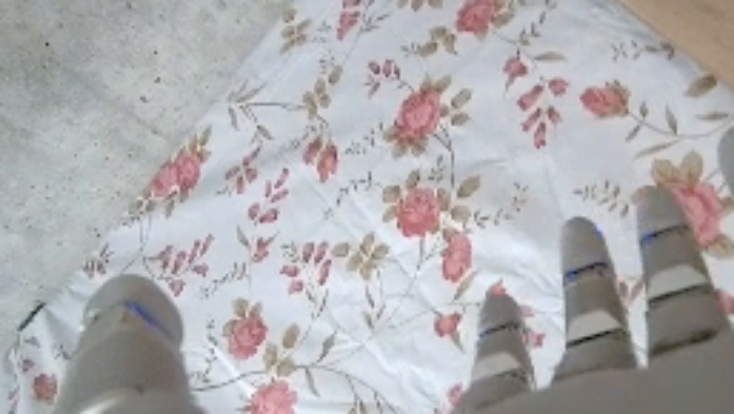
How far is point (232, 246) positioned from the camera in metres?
0.755

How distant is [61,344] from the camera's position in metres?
0.854

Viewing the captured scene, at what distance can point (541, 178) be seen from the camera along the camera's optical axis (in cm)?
56.1

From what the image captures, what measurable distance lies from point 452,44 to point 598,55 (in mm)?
164

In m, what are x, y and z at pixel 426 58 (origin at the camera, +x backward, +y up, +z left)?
(-0.691, 0.149, -0.069)

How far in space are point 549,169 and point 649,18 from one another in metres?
0.145

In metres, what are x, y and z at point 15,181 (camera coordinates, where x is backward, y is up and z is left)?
(-0.942, 0.033, 0.483)

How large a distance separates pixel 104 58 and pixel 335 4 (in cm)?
32.3

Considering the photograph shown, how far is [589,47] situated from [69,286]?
0.722m

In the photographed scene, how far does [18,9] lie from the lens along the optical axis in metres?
0.805

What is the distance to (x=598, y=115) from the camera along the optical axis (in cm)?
55.2

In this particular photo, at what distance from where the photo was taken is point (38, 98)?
2.894ft

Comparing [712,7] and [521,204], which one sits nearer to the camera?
[712,7]

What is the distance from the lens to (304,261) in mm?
683

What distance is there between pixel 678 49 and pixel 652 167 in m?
0.098

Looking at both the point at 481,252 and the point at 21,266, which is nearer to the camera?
the point at 481,252

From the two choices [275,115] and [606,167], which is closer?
[606,167]

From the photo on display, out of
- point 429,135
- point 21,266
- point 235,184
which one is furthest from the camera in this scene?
point 21,266

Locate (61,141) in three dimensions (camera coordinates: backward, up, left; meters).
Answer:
(-0.934, 0.084, 0.418)

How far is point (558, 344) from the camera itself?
1.629 feet

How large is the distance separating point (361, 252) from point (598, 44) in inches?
11.61

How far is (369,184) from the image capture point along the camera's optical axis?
67.1cm

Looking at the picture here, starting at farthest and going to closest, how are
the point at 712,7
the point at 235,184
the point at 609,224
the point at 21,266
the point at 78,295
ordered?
the point at 21,266, the point at 78,295, the point at 235,184, the point at 609,224, the point at 712,7
